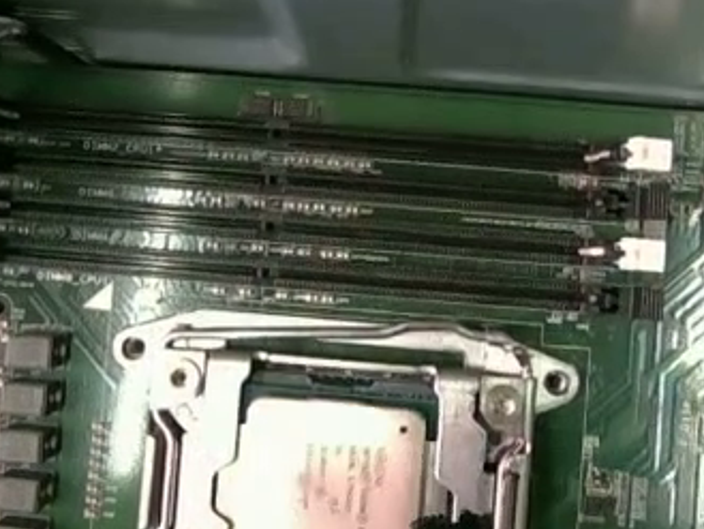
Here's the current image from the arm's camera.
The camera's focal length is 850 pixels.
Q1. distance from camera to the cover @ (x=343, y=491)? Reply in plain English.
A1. The camera is separated from the cover @ (x=343, y=491) by 18.2 cm.

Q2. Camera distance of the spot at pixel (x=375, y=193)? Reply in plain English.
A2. The camera's distance to the spot at pixel (x=375, y=193) comes out to 18.7 cm.

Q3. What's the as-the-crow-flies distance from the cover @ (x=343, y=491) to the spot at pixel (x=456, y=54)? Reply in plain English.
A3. In the real scene, the cover @ (x=343, y=491) and the spot at pixel (x=456, y=54) are separated by 9.3 cm, point to point.

